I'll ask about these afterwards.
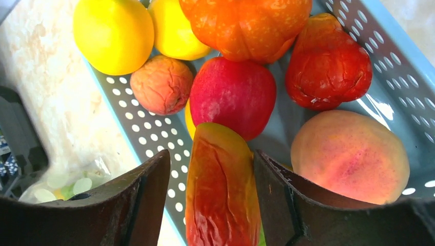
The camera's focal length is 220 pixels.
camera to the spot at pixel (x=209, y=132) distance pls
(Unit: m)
0.14 m.
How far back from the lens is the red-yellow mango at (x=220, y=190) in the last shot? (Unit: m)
0.13 m.
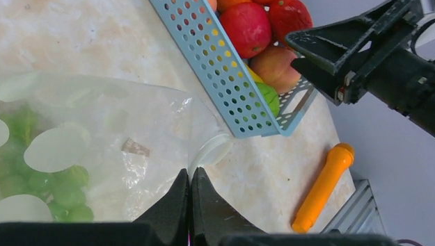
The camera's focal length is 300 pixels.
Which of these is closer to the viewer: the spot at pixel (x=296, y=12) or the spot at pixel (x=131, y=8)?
The spot at pixel (x=131, y=8).
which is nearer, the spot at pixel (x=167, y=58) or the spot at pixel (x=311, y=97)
The spot at pixel (x=167, y=58).
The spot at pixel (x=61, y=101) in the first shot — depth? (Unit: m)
0.41 m.
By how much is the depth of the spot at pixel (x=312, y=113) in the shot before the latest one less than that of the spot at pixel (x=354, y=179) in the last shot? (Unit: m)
0.56 m.
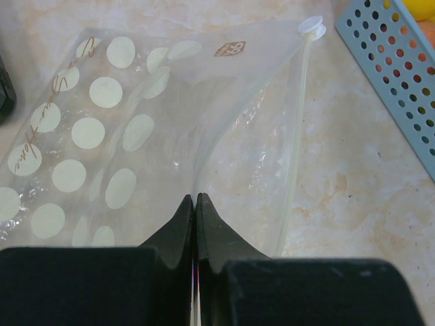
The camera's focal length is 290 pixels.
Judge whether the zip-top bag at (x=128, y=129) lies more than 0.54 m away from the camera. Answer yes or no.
No.
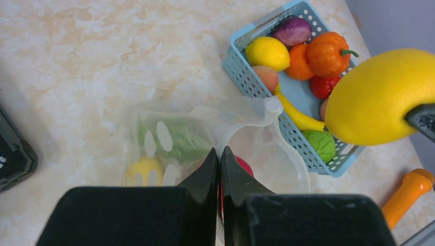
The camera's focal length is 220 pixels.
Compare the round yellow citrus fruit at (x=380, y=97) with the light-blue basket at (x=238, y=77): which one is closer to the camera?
The round yellow citrus fruit.
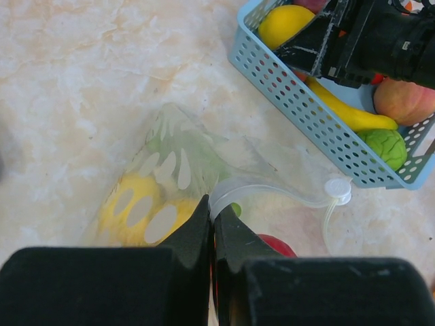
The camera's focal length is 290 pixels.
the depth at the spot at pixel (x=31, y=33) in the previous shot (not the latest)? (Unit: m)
0.36 m.
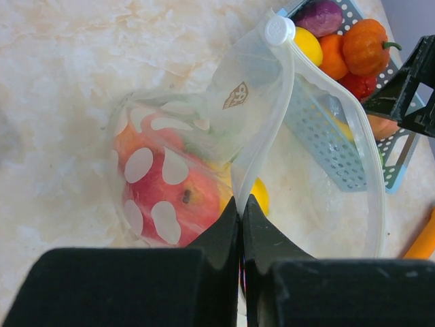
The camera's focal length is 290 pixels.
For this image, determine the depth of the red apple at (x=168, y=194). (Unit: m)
0.22 m.
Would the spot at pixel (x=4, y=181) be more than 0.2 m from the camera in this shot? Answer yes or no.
Yes.
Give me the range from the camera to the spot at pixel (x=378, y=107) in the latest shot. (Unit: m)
0.38 m.
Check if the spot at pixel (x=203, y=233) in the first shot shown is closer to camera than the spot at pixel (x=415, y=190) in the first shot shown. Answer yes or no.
Yes.
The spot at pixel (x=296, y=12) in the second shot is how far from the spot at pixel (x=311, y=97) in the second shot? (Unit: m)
0.12 m.
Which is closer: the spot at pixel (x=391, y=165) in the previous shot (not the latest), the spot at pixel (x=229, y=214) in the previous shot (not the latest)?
The spot at pixel (x=229, y=214) in the previous shot (not the latest).
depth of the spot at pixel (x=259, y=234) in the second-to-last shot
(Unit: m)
0.36 m.
